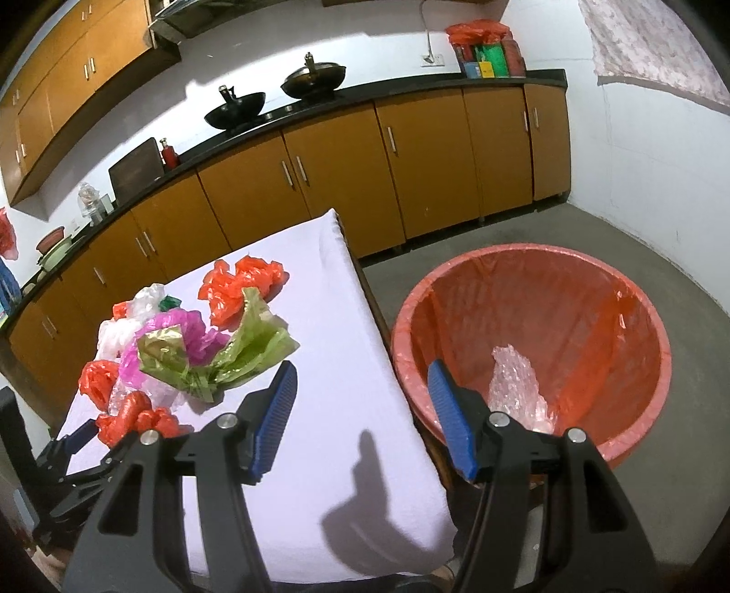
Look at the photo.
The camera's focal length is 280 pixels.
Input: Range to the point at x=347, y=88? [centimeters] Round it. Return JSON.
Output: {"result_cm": 127}
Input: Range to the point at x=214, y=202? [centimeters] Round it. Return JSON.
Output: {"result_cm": 99}
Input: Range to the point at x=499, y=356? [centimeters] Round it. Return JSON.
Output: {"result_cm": 34}
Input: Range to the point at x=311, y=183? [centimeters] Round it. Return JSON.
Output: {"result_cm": 105}
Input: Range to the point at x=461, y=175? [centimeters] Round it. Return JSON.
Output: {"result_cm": 115}
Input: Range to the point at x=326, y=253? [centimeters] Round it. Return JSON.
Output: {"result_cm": 40}
